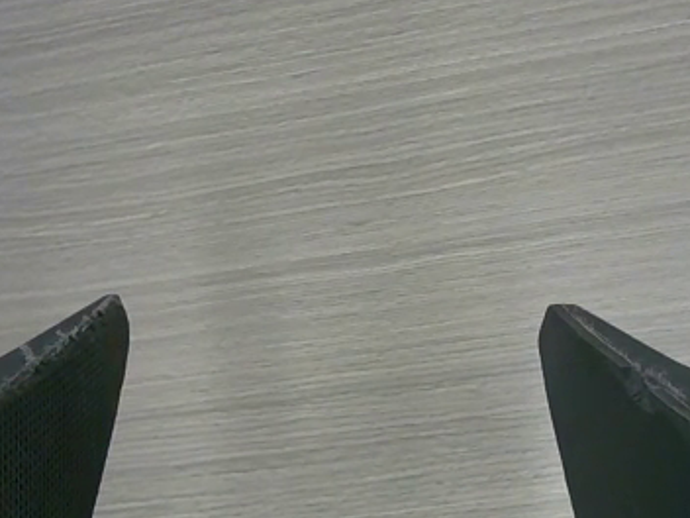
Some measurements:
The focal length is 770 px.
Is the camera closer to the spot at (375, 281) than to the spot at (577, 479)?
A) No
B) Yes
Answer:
A)
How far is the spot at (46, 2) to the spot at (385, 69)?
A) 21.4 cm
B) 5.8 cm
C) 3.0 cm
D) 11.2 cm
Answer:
A)
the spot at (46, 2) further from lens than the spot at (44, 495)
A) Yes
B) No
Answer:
A)
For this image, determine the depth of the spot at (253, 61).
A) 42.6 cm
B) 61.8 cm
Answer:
A)
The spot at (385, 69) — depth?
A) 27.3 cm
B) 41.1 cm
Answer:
B)
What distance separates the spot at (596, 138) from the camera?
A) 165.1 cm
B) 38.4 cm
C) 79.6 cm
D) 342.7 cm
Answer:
B)
